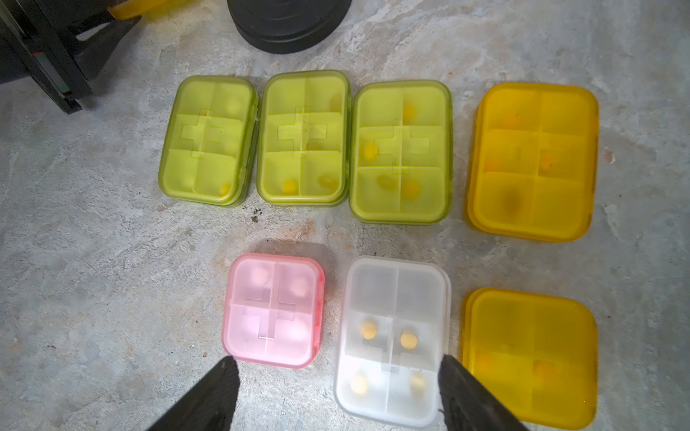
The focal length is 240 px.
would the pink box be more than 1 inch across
Yes
